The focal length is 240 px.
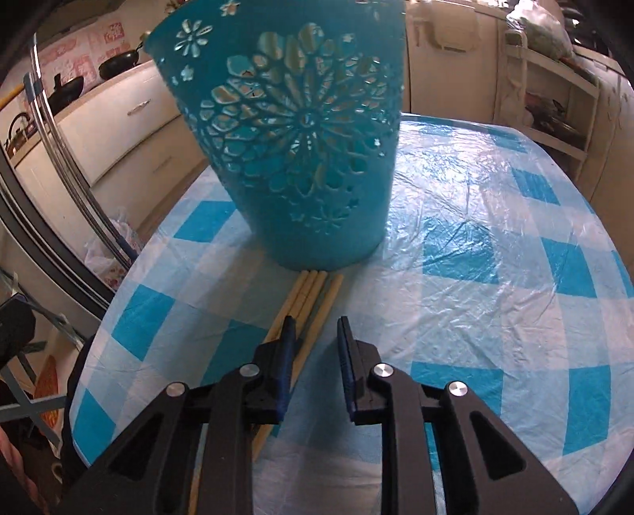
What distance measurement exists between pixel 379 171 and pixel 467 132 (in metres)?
0.27

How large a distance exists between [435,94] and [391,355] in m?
1.04

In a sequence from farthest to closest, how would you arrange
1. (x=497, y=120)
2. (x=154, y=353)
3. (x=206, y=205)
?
(x=497, y=120) > (x=206, y=205) > (x=154, y=353)

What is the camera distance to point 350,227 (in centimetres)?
13.0

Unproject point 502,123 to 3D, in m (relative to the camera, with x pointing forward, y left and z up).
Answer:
(0.603, -0.709, 0.544)

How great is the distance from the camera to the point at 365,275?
15.0 cm

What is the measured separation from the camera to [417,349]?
115 millimetres

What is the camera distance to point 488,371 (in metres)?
0.10

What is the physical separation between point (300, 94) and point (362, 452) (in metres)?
0.15

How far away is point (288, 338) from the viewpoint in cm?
10.3

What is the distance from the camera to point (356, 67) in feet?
0.21

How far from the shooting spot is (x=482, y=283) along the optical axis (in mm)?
130

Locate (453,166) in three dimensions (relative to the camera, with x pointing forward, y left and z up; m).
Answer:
(0.210, -0.143, 0.103)

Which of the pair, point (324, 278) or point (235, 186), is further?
point (324, 278)

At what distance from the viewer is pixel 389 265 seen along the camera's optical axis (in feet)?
0.50

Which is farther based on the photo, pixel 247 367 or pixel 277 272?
pixel 277 272

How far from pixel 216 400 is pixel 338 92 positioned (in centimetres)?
11.0

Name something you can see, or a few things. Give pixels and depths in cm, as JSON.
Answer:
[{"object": "chopsticks", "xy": [312, 300], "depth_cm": 14.2}, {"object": "bucket", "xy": [300, 159], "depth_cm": 9.1}]
